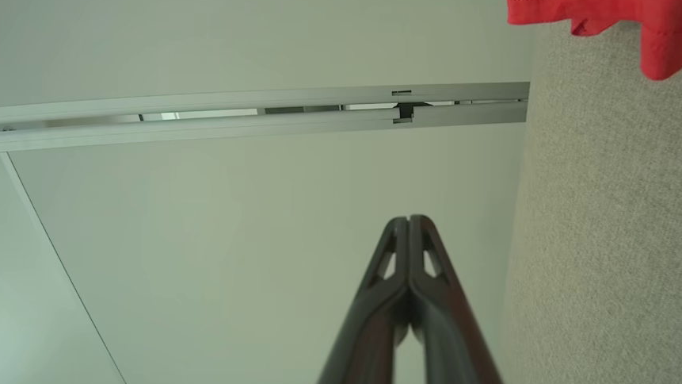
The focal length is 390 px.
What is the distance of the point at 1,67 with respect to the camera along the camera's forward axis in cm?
65.1

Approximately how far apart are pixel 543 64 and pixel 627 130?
5.49 inches

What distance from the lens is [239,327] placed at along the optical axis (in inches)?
34.02

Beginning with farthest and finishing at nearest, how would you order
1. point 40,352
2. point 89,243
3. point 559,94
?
point 40,352, point 89,243, point 559,94

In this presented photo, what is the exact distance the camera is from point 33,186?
0.74m

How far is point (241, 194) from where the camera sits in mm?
714

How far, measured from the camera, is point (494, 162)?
0.64 meters

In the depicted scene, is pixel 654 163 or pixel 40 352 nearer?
pixel 654 163

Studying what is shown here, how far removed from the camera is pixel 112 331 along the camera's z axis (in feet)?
2.94

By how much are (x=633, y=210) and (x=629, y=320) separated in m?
0.06

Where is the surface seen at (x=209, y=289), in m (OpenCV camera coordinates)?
(-0.257, 0.194, 0.821)

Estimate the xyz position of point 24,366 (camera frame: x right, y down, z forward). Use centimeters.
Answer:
(-73.6, 40.7, 98.0)

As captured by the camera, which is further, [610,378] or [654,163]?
[610,378]

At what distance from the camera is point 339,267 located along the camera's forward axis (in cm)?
77.4

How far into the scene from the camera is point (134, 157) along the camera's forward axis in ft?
2.28

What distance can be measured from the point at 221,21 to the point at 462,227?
20.38 inches

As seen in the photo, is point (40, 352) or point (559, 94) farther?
point (40, 352)

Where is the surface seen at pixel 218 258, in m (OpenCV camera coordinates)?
(-0.229, 0.126, 0.782)

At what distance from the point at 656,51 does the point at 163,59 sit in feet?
2.11

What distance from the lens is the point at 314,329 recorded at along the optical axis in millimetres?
853

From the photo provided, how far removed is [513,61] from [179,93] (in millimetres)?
515

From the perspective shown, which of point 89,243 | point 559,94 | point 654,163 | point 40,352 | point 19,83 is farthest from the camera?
point 40,352

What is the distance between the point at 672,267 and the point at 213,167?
65.2cm
